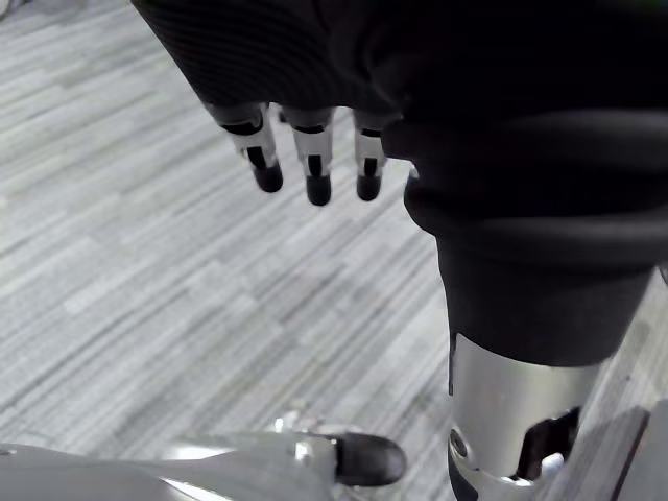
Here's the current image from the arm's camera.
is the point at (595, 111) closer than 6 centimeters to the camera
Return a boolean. true
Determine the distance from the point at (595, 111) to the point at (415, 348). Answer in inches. It comes to 23.0 inches.
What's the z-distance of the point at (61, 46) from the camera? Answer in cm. It's 98.5 centimeters away.
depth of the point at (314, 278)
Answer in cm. 65.0 centimeters from the camera.
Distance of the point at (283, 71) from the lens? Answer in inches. Its depth is about 2.8 inches.
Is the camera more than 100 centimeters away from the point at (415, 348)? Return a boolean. false
